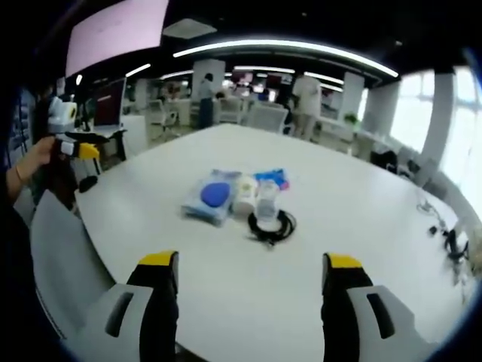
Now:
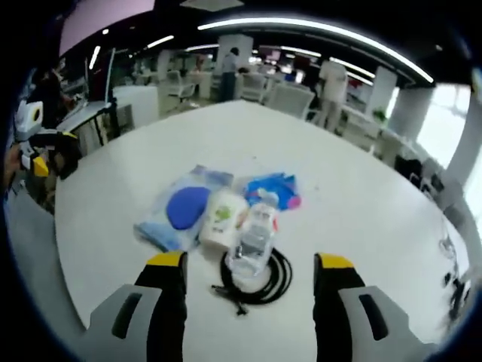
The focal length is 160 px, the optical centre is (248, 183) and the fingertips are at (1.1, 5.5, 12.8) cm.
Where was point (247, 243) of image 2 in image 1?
[262, 206]
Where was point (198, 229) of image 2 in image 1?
[229, 203]
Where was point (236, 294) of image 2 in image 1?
[262, 235]
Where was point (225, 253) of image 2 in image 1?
[251, 213]
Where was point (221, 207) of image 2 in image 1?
[244, 184]
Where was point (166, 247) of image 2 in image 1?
[211, 214]
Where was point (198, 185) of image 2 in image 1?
[218, 181]
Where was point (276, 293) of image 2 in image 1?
[288, 233]
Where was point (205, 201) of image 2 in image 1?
[227, 189]
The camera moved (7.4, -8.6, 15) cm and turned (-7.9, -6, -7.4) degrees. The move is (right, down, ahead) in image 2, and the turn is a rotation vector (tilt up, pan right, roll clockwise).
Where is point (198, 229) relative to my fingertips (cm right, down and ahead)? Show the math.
In image 1: (229, 203)
Lens distortion: small
Corrected for the turn = (229, 203) rotated by (7.9, 6, 7.4) degrees = (245, 179)
Shift in y = 179 - 229 = -50 px
Pixels from centre = 179 - 183 = -4 px
Depth = (focal length * move down - pixels from centre * move ahead) / shift = (160 * (-8.6) - (-4) * 15) / (-50) = (-1376 - (-60)) / (-50) = -1316 / (-50) = 26.3 cm
Right of the camera ≈ -8.9 cm
Down from the camera ≈ 8.0 cm
From the fingertips = (right, down, depth) - fingertips = (-8.9, 8.0, 26.3) - (1.1, 5.5, 12.8) = (-10.0, 2.5, 13.5) cm
Between the fingers? no
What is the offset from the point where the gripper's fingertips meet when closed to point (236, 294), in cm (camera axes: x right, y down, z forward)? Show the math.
In image 1: (262, 235)
Lens distortion: too large to triangulate
Depth ≈ 18.6 cm
Right of the camera ≈ -1.8 cm
Down from the camera ≈ 15.6 cm
From the fingertips = (right, down, depth) - fingertips = (-1.8, 15.6, 18.6) - (1.1, 5.5, 12.8) = (-2.9, 10.1, 5.8) cm
Between the fingers? no
